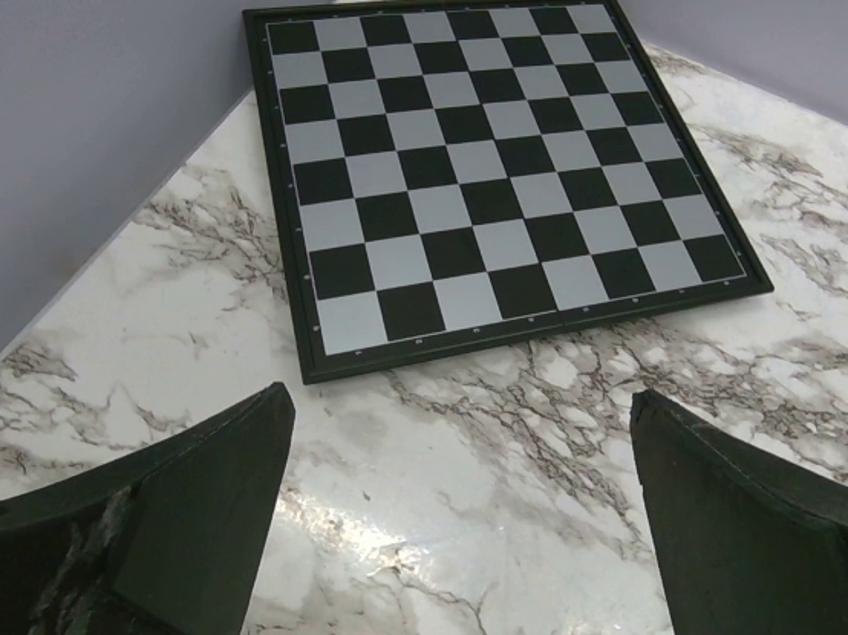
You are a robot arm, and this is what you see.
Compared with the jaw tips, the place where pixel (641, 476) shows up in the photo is lower.
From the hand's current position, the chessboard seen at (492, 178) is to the right.
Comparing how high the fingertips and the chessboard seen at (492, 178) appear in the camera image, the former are lower.
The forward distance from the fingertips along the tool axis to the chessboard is 0.268 m.
